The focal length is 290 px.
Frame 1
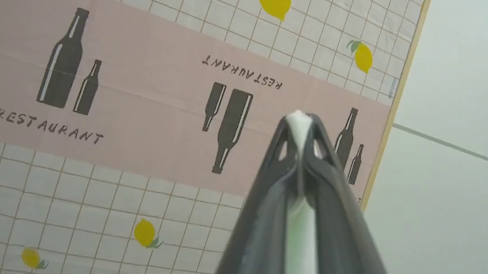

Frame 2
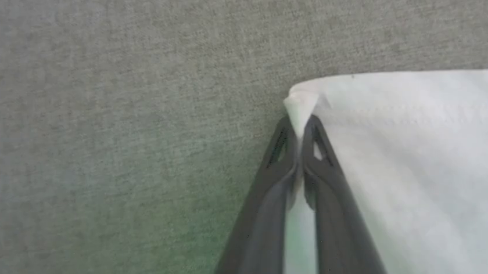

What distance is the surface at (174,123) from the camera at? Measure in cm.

9.7 centimetres

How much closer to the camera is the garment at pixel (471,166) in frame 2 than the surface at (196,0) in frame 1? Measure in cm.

48.0 centimetres

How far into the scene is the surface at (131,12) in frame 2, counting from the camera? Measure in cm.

9.9 centimetres

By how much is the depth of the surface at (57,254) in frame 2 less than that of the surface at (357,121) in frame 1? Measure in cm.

55.8 centimetres

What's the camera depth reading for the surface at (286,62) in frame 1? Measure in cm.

61.3 centimetres

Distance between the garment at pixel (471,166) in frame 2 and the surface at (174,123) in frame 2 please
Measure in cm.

9.8 centimetres

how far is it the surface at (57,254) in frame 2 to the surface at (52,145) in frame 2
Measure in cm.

3.6 centimetres

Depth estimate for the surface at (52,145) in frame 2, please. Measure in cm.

10.5 centimetres

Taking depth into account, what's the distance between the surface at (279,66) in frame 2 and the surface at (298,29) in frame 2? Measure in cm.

1.4 centimetres

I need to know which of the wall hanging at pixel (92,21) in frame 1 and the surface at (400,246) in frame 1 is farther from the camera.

the surface at (400,246) in frame 1

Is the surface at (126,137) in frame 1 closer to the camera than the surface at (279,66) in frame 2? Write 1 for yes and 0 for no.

0

